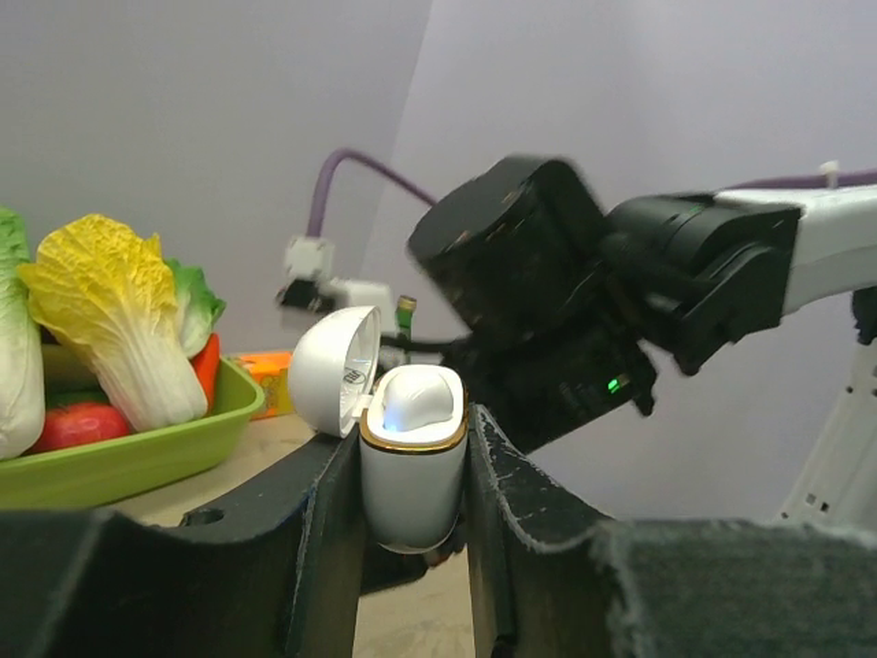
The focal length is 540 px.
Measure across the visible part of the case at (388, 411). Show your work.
Physical size ≈ 5.1 cm
Edges: (330, 315), (454, 521)
Apparent size = √((454 − 330)² + (521 − 315)²) = 240 px
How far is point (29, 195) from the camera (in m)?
0.56
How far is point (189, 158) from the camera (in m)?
0.69
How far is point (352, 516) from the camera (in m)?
0.10
